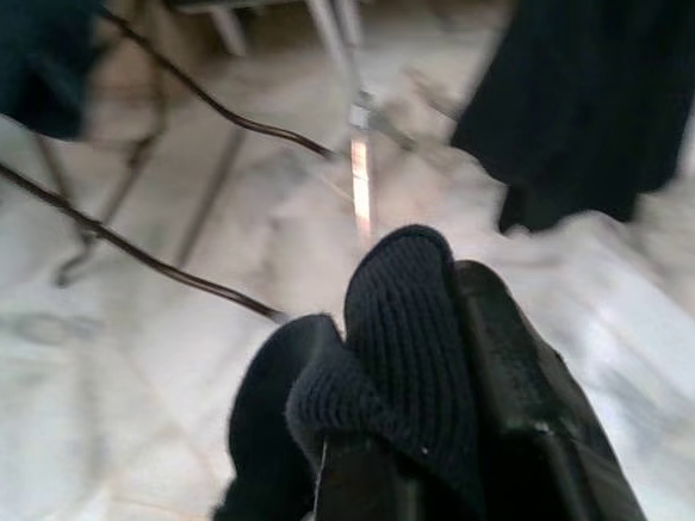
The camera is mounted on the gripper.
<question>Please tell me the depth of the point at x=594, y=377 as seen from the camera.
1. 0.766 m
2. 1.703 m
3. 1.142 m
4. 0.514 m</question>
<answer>1</answer>
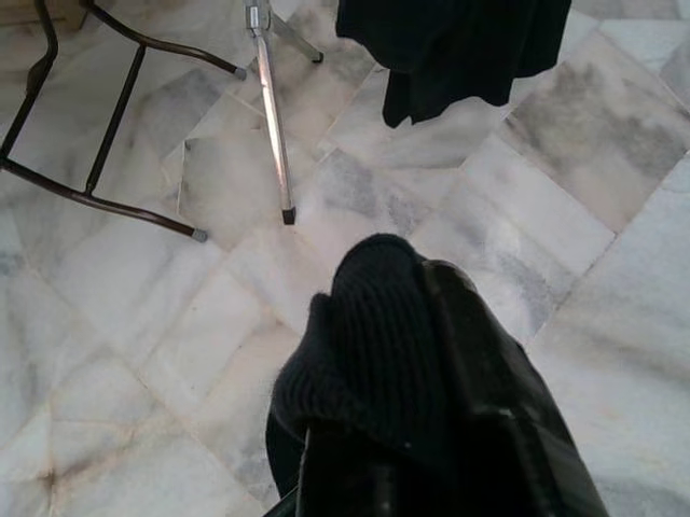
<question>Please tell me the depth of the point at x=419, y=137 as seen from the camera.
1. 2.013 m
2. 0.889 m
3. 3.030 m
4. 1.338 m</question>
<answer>2</answer>
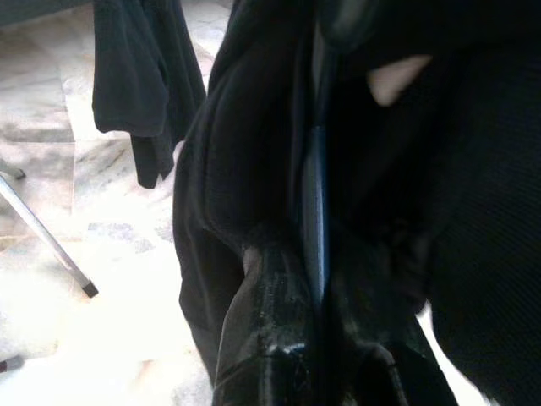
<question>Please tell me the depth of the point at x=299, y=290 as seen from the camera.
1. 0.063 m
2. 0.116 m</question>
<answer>1</answer>
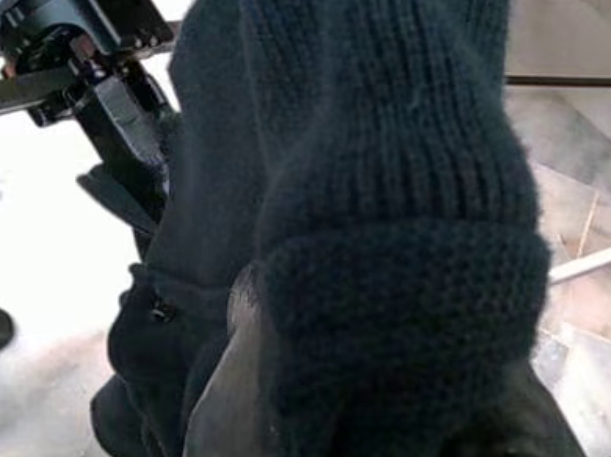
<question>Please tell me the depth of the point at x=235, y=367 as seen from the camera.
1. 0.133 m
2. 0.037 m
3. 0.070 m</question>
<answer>3</answer>
